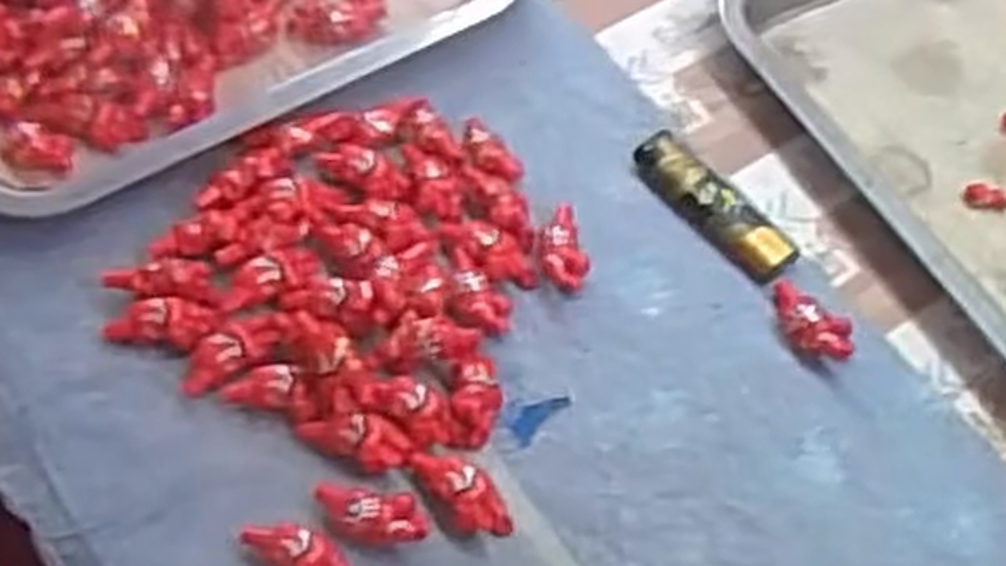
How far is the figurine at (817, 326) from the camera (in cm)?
48.8
